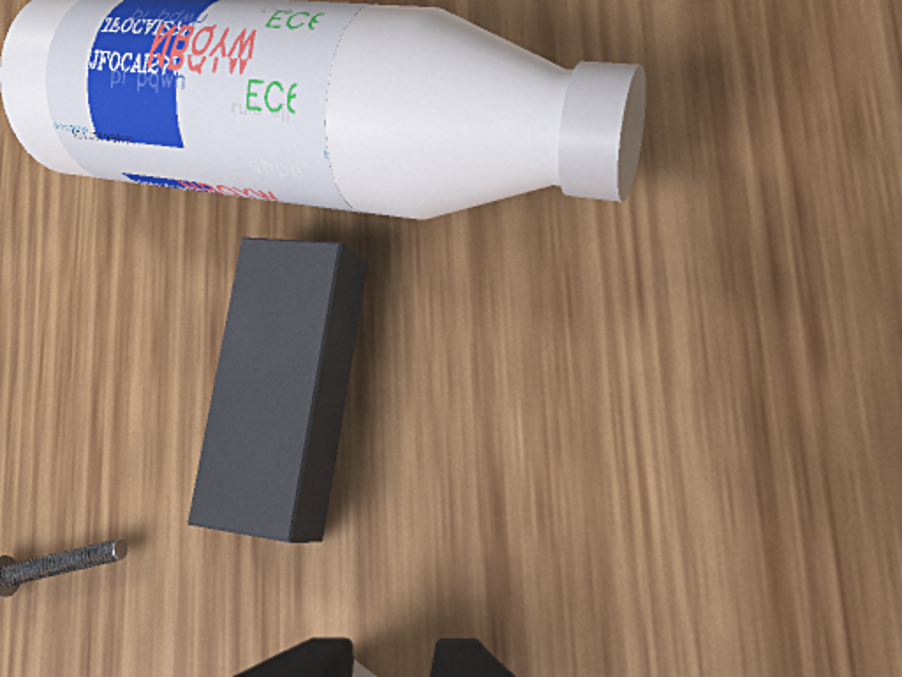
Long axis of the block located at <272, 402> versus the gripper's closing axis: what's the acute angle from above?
82 degrees
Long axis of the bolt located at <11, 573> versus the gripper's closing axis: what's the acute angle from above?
12 degrees
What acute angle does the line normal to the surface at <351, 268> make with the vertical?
90 degrees
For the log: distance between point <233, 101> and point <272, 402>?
0.072 m
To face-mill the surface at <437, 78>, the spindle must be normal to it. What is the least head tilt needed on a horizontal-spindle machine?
69 degrees
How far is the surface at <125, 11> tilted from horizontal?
27 degrees
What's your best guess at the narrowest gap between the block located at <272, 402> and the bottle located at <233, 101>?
0.008 m
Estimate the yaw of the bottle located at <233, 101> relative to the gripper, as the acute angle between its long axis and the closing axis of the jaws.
13 degrees
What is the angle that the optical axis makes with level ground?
69 degrees
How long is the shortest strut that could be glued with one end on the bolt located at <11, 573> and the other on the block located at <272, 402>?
0.029 m
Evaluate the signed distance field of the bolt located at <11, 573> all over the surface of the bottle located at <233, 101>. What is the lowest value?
0.095 m
